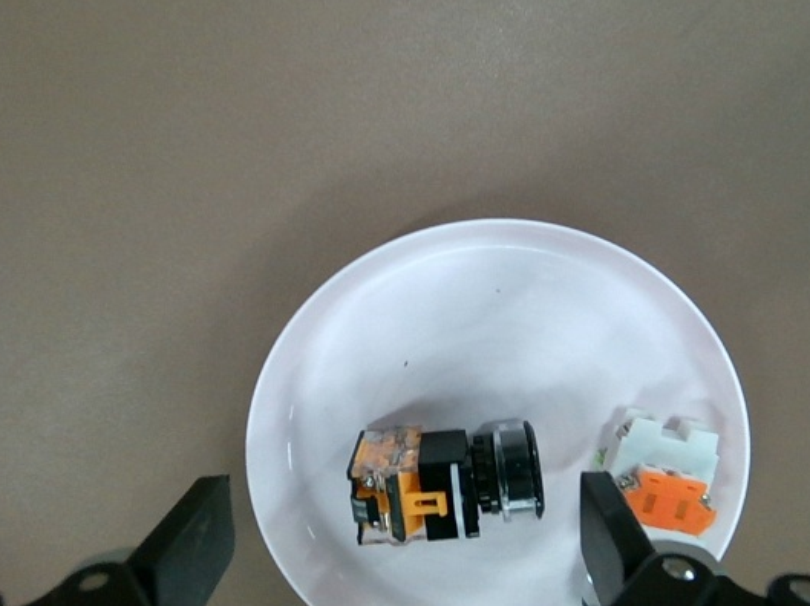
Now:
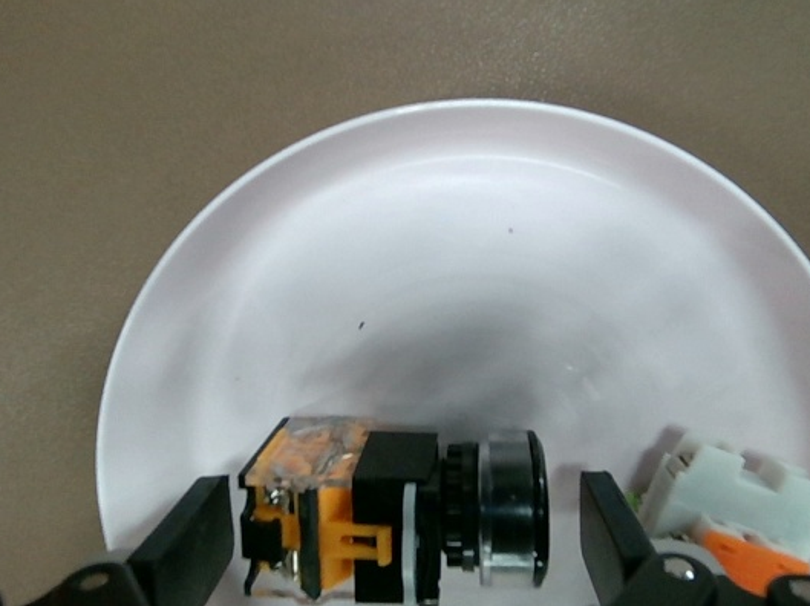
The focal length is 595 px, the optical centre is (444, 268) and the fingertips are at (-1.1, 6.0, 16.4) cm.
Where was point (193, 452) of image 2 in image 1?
[303, 461]
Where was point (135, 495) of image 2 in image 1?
[270, 492]
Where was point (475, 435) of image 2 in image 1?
[490, 427]
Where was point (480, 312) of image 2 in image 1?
[484, 347]
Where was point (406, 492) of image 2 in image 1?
[451, 469]
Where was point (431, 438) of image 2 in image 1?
[461, 433]
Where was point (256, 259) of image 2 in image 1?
[332, 331]
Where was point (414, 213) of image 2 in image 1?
[432, 288]
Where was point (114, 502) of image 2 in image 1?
[258, 499]
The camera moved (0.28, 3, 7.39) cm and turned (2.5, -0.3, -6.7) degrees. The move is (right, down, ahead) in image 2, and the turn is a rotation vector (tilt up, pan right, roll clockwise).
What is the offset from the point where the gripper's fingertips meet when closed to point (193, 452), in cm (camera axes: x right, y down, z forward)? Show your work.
Same point in image 1: (303, 461)
Lens distortion: small
Corrected for the turn = (303, 461) rotated by (-2.5, 0.3, 6.7) degrees = (281, 472)
Parallax in x = 281 - 193 = 88 px
Pixels from centre = 281 - 444 = -163 px
Depth = (focal length · move right - pixels from centre · move ahead) / parallax = (595 · 0.28 - (-163) · 7.39) / 88 = (166.6 - (-1204.57)) / 88 = 1371.17 / 88 = 15.6 cm
Right of the camera = (x - centre x) · depth / focal length = (193 - 444) · 15.6 / 595 = -6.6 cm
Down from the camera = (y - centre y) · depth / focal length = (452 - 268) · 15.6 / 595 = 4.8 cm
From the fingertips = (right, down, depth) - fingertips = (-6.6, 4.8, 15.6) - (-1.1, 6.0, 16.4) = (-5.5, -1.2, -0.8) cm
Between the fingers? no
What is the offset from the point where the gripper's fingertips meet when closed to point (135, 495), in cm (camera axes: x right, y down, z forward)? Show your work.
Same point in image 1: (270, 492)
Lens distortion: small
Corrected for the turn = (270, 492) rotated by (-2.5, 0.3, 6.7) degrees = (244, 500)
Parallax in x = 244 - 135 = 109 px
Pixels from centre = 244 - 444 = -200 px
Depth = (focal length · move right - pixels from centre · move ahead) / parallax = (595 · 0.28 - (-200) · 7.39) / 109 = (166.6 - (-1478)) / 109 = 1644.6 / 109 = 15.1 cm
Right of the camera = (x - centre x) · depth / focal length = (135 - 444) · 15.1 / 595 = -7.8 cm
Down from the camera = (y - centre y) · depth / focal length = (495 - 268) · 15.1 / 595 = 5.8 cm
From the fingertips = (right, down, depth) - fingertips = (-7.8, 5.8, 15.1) - (-1.1, 6.0, 16.4) = (-6.7, -0.2, -1.3) cm
Between the fingers? no
